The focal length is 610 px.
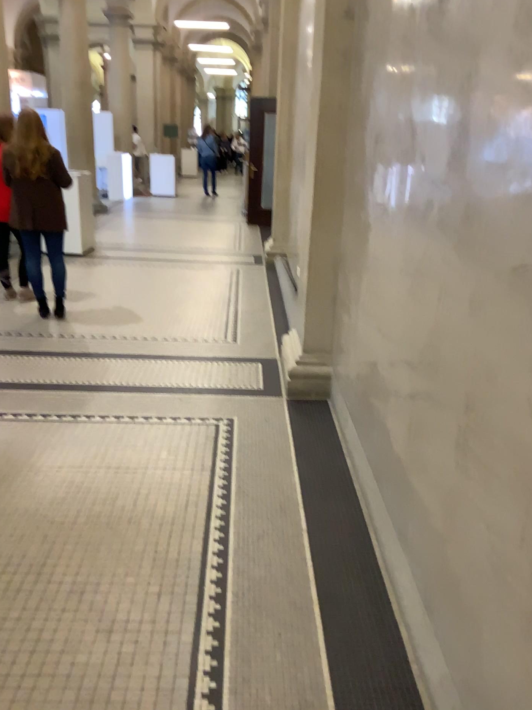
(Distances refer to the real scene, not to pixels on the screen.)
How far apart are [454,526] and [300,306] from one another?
235 centimetres

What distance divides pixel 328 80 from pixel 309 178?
0.52 metres

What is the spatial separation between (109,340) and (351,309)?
2398mm

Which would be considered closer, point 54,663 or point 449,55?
point 449,55

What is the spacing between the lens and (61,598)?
2101 millimetres

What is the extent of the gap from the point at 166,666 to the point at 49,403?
2107mm

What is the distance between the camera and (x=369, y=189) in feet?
8.65

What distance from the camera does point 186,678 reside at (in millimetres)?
1819

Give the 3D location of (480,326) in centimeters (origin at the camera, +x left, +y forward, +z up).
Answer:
(-50, 142, 7)

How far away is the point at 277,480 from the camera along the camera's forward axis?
2.90 m

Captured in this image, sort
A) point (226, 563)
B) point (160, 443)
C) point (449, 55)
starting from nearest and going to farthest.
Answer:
point (449, 55) < point (226, 563) < point (160, 443)

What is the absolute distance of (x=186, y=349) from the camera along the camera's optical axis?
178 inches

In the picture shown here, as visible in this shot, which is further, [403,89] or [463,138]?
[403,89]

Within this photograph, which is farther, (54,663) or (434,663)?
(54,663)

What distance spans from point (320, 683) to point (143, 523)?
101cm

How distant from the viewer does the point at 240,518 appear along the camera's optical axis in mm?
2596

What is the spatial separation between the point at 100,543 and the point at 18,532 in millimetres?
349

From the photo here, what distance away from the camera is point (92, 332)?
15.9 feet

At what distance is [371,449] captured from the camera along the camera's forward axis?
2482mm

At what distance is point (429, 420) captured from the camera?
5.85ft

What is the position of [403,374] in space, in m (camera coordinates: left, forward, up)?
(-0.46, 2.05, -0.07)

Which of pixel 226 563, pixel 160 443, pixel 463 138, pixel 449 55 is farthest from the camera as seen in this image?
pixel 160 443

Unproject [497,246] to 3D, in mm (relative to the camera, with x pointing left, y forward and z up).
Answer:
(-508, 1337, 238)
